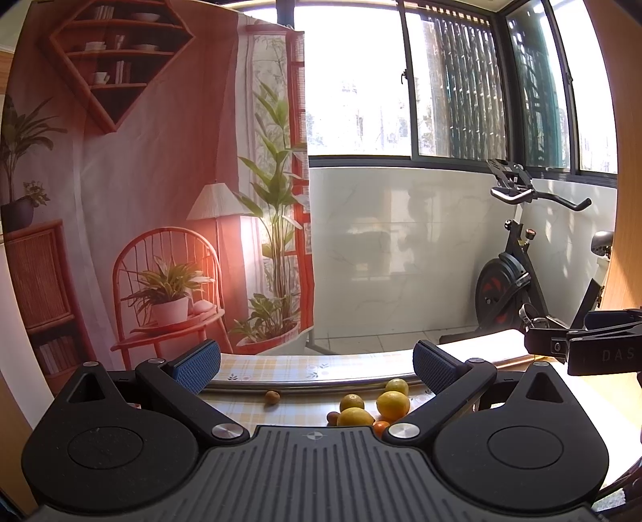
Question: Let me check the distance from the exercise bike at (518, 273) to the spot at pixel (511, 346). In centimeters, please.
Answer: 68.9

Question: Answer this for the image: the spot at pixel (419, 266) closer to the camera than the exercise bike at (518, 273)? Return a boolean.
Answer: false

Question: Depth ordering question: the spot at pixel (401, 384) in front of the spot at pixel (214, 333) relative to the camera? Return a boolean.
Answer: true

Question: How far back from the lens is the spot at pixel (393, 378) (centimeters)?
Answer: 58.7

